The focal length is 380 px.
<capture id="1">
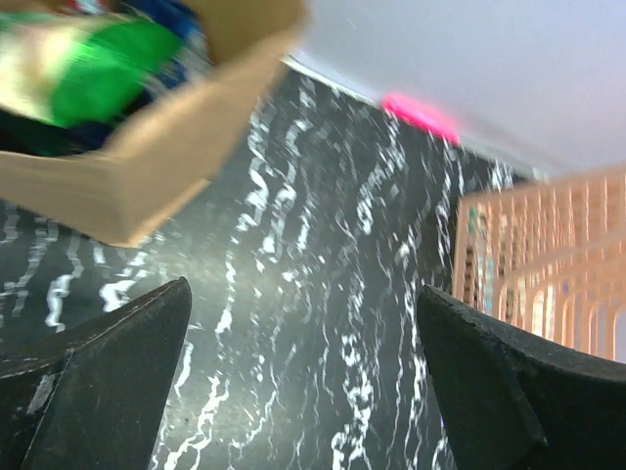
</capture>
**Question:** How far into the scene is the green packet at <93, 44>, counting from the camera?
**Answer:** 9 inches

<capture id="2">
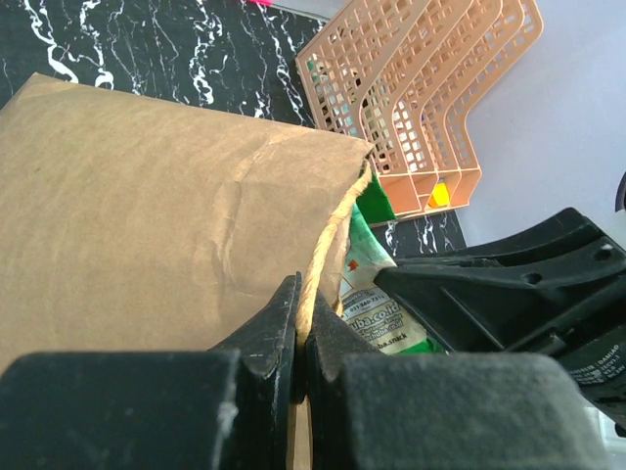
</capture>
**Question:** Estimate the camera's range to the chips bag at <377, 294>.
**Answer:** 9 inches

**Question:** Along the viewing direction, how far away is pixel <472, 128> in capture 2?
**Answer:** 33 inches

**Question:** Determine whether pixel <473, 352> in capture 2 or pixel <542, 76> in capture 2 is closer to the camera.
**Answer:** pixel <473, 352> in capture 2

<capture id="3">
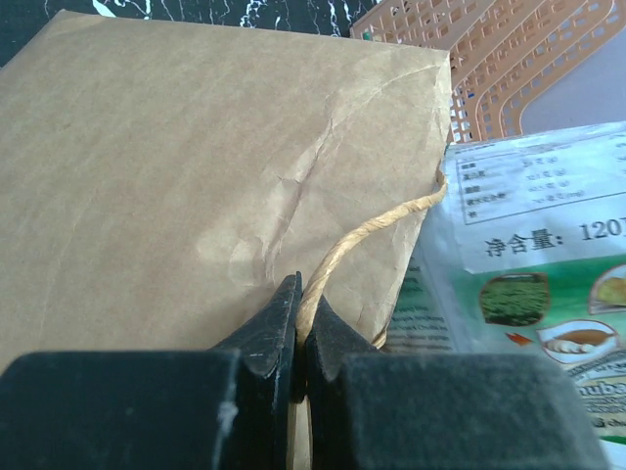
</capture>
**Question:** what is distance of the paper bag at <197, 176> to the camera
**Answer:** 7 inches

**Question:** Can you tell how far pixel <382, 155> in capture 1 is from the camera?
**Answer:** 23 inches

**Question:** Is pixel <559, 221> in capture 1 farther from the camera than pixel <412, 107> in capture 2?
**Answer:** no

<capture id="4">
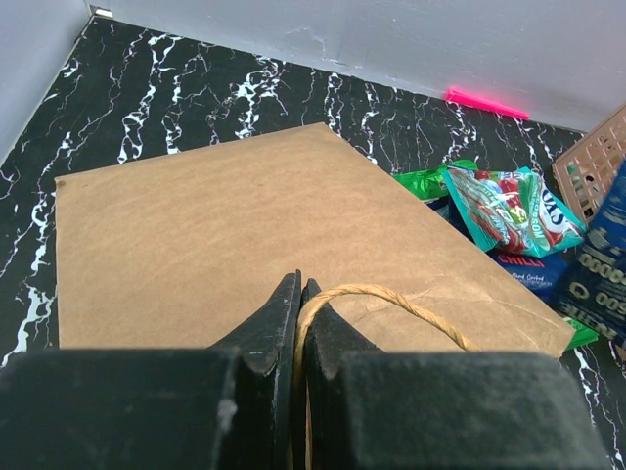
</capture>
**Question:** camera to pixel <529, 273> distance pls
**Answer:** 17 inches

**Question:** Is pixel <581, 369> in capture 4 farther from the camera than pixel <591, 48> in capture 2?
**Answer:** no

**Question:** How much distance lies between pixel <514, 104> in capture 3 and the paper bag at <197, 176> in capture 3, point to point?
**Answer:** 29 inches

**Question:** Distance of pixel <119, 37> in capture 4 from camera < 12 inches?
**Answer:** no

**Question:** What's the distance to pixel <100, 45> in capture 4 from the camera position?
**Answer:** 21 inches

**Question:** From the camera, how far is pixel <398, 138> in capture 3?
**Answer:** 7 inches

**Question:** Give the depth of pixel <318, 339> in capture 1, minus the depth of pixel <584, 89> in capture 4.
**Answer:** -5 inches

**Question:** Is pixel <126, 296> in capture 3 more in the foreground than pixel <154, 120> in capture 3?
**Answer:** yes

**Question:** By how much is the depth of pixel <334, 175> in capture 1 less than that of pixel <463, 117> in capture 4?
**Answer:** 4 inches

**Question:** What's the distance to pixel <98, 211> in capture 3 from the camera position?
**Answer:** 7 inches

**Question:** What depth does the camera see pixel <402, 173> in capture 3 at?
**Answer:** 6 inches

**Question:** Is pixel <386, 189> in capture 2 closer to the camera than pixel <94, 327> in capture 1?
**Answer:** no

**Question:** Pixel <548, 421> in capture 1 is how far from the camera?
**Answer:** 3 inches

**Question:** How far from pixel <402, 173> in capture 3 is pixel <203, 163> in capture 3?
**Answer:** 4 inches

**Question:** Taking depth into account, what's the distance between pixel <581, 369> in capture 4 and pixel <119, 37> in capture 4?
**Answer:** 30 inches

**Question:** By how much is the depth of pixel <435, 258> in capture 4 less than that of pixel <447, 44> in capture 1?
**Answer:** 10 inches

